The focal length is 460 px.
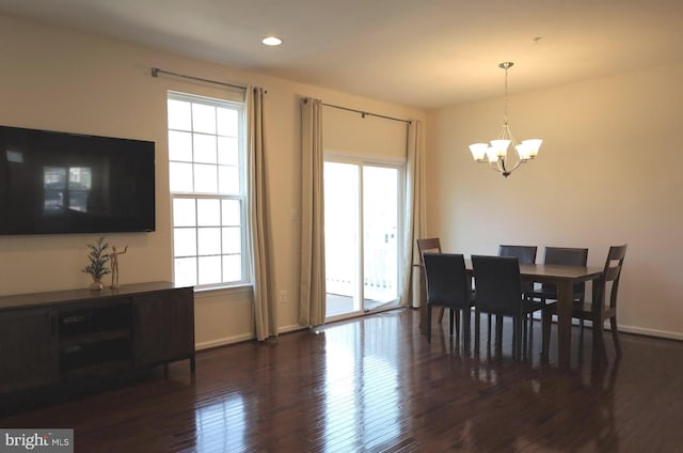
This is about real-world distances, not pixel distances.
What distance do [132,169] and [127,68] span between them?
2.89 ft

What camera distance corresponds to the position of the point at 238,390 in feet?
11.4

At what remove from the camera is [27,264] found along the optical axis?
11.6 ft

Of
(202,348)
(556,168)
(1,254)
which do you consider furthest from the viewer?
(556,168)

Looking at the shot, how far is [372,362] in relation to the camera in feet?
13.4

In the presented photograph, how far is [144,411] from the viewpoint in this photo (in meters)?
3.10

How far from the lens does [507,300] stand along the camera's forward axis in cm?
412

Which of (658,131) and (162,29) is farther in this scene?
(658,131)

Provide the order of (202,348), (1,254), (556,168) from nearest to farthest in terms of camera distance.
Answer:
(1,254)
(202,348)
(556,168)

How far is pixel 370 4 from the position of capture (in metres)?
3.33

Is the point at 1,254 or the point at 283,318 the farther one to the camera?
the point at 283,318

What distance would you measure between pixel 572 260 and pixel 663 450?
8.40 feet

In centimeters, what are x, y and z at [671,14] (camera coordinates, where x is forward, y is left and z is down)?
(351, -250, -161)

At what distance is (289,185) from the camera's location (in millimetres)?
5195

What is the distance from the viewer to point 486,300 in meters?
4.27

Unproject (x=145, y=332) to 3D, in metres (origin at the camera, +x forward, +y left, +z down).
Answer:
(3.61, 1.53, 0.83)

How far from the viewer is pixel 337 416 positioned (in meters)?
3.00

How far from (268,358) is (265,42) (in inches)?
111

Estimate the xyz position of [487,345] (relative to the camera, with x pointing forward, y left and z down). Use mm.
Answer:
(4566, -1436, 1173)

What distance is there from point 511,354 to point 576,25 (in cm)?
285

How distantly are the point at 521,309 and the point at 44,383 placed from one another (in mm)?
3744

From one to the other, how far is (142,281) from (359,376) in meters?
2.08
